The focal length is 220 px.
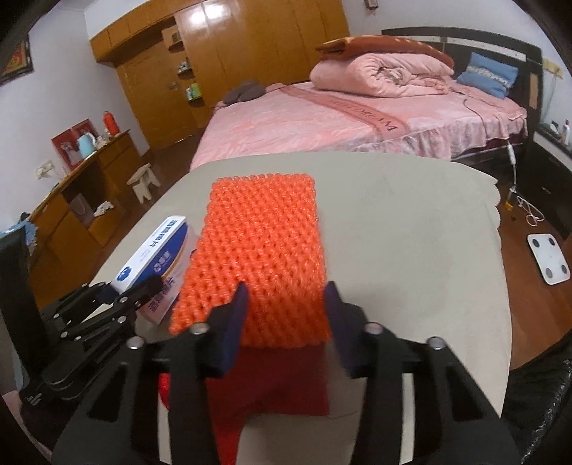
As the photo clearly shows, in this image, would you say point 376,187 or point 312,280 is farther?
point 376,187

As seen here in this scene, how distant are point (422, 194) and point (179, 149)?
3238 mm

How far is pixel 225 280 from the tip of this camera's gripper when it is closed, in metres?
0.039

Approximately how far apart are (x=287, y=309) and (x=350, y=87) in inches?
42.46

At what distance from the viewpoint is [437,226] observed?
191 mm

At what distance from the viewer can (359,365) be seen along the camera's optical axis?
0.061 meters

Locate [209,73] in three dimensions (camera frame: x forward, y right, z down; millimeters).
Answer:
(2169, -1013, -2123)

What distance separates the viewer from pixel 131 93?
2.283 meters

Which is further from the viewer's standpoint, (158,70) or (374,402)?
(158,70)

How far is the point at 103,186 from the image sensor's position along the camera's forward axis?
1.392 m

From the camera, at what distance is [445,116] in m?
0.585

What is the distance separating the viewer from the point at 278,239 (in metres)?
0.142

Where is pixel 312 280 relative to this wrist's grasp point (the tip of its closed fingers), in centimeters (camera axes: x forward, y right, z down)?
(0.0, 1.4, -0.9)

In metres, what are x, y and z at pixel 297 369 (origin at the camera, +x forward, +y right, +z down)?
(0.123, 0.007, 0.088)

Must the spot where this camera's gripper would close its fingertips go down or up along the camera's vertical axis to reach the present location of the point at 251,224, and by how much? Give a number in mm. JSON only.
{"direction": "up", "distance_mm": 44}

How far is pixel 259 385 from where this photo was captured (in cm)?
11.5

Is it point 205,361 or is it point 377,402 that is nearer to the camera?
point 377,402

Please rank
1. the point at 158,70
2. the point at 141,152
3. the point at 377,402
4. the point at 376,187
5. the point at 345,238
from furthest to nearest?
1. the point at 141,152
2. the point at 158,70
3. the point at 376,187
4. the point at 345,238
5. the point at 377,402

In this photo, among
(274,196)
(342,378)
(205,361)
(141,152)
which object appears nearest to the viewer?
(205,361)

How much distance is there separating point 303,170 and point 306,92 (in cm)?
114.3

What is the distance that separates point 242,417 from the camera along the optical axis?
107mm

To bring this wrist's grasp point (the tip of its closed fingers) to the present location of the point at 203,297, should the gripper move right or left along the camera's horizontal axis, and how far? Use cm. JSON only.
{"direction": "left", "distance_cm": 5.1}

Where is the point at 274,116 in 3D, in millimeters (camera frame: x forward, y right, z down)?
(825, -53, -497)

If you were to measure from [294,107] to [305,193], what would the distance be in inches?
34.82

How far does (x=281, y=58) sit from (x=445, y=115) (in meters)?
2.604

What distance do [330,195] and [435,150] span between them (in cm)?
65.5

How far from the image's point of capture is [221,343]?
0.071 metres
